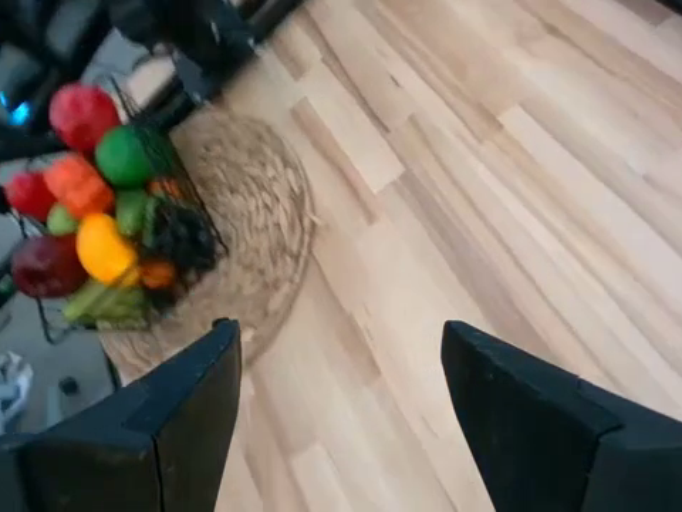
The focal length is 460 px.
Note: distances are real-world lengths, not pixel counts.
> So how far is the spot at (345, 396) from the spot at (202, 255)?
Approximately 8.5 inches.
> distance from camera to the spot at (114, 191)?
Approximately 20.3 inches.
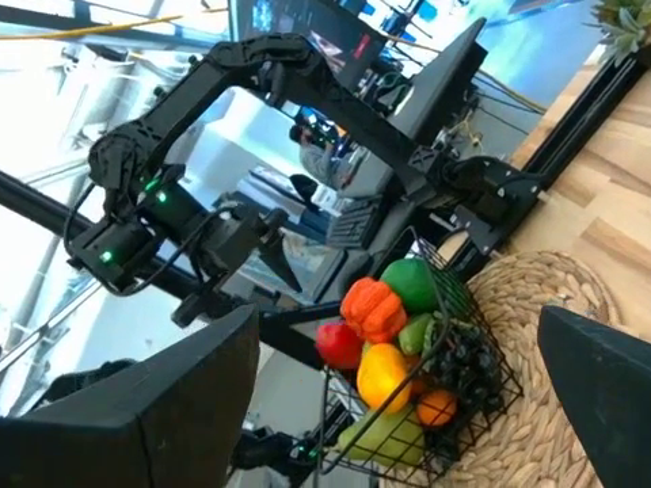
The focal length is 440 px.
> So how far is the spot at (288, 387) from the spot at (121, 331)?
Approximately 85.6 inches.
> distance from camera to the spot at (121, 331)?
Approximately 196.7 inches.
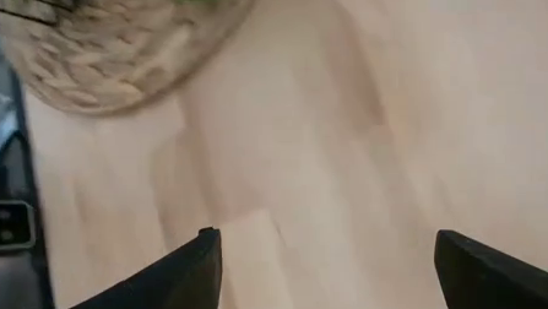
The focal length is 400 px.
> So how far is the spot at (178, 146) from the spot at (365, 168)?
Approximately 5.9 inches.
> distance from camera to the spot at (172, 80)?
Approximately 12.1 inches.
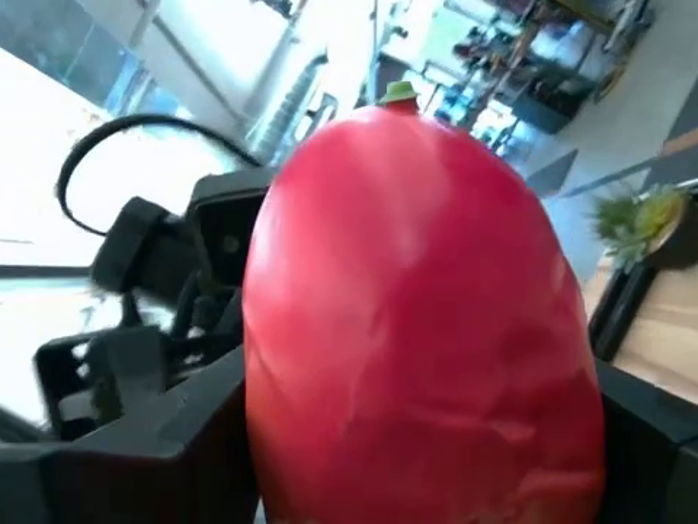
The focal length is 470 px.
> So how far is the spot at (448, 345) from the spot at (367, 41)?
Approximately 201.3 inches.
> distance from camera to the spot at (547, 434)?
Approximately 2.4 inches.
